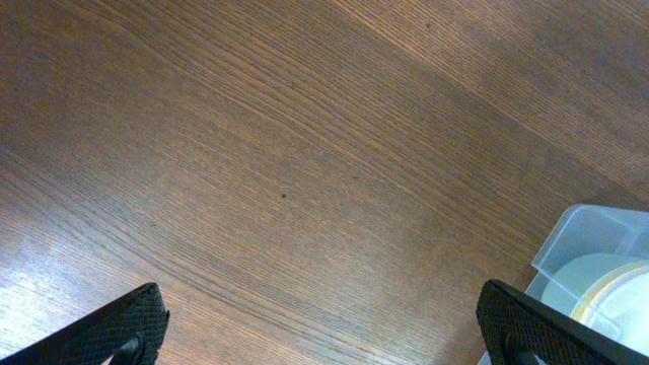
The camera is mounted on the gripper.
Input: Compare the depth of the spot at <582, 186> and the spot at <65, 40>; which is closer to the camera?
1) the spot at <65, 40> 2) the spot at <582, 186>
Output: 1
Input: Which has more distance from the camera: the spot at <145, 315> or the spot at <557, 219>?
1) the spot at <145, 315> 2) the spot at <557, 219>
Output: 2
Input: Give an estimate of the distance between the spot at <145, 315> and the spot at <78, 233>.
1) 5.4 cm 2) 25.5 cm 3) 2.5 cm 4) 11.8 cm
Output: 2
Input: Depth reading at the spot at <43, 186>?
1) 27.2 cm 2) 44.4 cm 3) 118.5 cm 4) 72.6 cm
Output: 1
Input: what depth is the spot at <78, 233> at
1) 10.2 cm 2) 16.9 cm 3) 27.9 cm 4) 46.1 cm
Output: 3
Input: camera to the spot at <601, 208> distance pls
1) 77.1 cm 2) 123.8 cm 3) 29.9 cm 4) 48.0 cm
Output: 3
